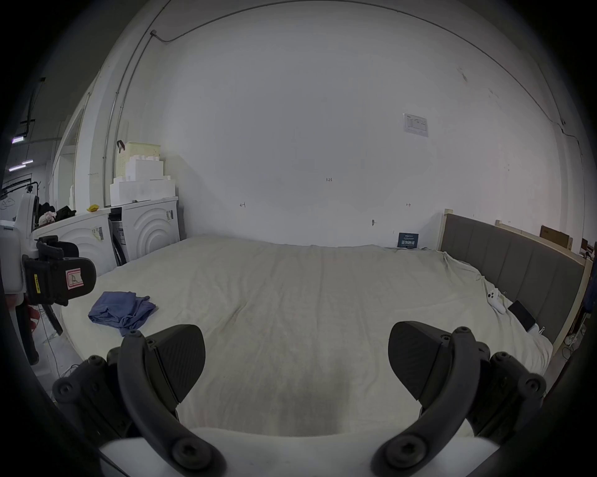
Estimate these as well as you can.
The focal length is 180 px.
The depth of the spot at pixel (315, 182) is 120.1 cm.
The spot at pixel (439, 172) appears at a camera distance of 103.2 cm.
Judging by eye, the spot at pixel (209, 320) is 45.1 cm from the camera.
In this photo, of the spot at pixel (216, 266) and the spot at pixel (234, 308), the more distant one is the spot at pixel (216, 266).
The vector from the spot at pixel (377, 162) to the spot at pixel (351, 236) has a length of 57.8 cm.
